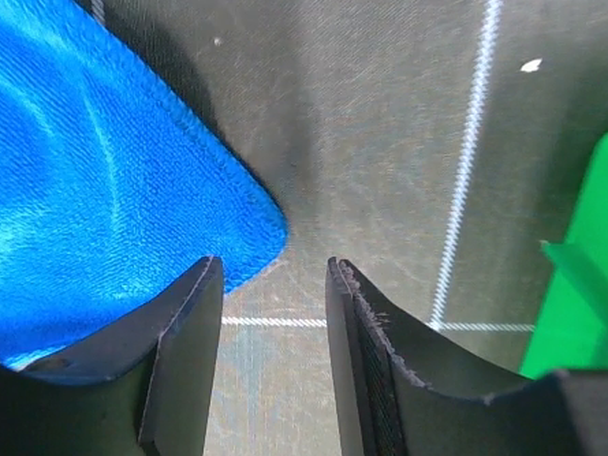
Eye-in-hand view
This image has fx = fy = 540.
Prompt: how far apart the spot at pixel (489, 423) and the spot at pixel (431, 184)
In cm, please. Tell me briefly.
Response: Somewhere around 12.2 cm.

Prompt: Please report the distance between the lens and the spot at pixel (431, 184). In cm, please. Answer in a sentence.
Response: The camera is 16.3 cm from the spot at pixel (431, 184).

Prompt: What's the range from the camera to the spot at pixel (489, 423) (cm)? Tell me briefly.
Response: About 4.6 cm.

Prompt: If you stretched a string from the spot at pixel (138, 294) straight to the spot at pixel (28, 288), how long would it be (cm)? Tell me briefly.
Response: 3.6 cm or so.

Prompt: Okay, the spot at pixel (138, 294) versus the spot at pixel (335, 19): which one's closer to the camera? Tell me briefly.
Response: Should be the spot at pixel (335, 19).

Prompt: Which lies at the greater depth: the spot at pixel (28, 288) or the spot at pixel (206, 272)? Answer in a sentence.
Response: That would be the spot at pixel (28, 288).

